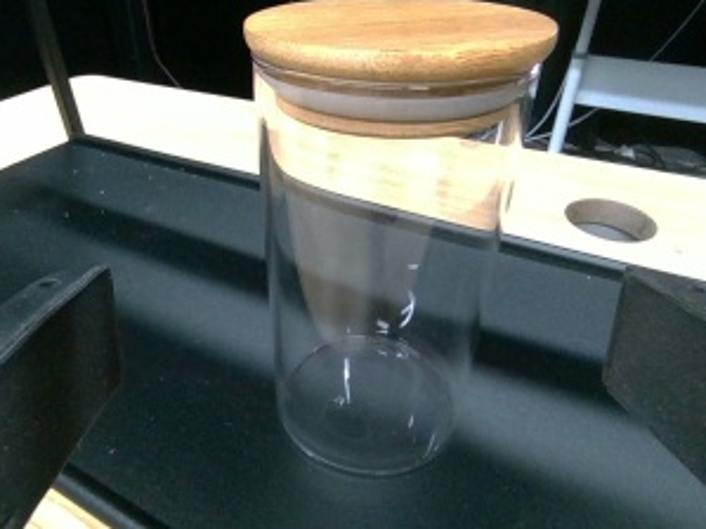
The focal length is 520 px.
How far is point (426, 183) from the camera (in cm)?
10.7
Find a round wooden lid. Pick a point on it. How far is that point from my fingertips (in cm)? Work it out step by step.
Where the fingertips would meet: at (356, 275), depth ~ 11.2 cm
Round wooden lid: at (390, 38), depth ~ 9.7 cm
Ahead = object depth - fingertip depth = 9.7 - 11.2 = -1.5 cm
Right of the fingertips ~ 0.5 cm
Down from the fingertips ~ -4.6 cm
Total distance = sqrt(ahead**2 + right**2 + down**2) = sqrt((-1.5)**2 + 0.5**2 + (-4.6)**2) = 4.9 cm
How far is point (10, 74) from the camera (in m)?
1.160
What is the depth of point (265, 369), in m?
0.197
